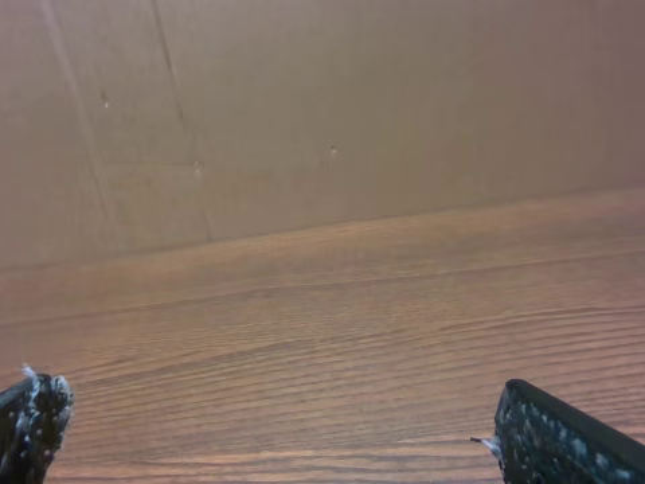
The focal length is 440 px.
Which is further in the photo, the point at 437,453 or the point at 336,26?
the point at 336,26

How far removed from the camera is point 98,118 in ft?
1.870

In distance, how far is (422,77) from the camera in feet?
1.868

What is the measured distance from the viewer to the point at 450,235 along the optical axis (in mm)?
566

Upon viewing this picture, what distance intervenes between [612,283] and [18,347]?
619 millimetres

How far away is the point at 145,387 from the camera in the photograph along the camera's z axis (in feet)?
1.239

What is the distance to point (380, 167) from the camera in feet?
2.024

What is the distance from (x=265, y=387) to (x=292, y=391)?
0.024 metres

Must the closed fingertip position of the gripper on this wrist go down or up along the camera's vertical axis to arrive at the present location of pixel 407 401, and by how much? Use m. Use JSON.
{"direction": "down", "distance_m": 0.085}

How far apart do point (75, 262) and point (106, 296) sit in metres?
0.161

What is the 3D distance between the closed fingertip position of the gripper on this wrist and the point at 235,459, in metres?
0.245

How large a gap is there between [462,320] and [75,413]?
353mm

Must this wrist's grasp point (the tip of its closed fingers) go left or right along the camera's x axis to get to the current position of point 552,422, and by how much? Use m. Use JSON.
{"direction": "right", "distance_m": 0.049}

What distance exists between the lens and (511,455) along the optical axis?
95 mm

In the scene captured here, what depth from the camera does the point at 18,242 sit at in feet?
2.103

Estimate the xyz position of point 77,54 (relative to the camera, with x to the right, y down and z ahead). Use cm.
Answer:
(-31.7, -24.3, 53.5)

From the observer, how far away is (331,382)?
35.9cm

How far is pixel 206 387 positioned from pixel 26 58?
493 millimetres

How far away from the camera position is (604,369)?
34.1 centimetres

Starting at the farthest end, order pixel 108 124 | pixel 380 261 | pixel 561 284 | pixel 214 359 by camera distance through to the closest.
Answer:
pixel 108 124, pixel 380 261, pixel 561 284, pixel 214 359

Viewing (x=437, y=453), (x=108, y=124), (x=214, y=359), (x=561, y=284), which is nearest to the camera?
(x=437, y=453)

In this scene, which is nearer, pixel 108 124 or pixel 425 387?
pixel 425 387

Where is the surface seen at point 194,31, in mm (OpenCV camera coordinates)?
(-161, -264, 532)

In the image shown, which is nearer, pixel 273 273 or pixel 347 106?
pixel 273 273

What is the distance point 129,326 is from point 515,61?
1.859 ft

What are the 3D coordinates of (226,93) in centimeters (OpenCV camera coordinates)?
(-12.7, -19.6, 56.5)

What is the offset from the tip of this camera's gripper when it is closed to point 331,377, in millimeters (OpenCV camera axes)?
(15, 78, 271)
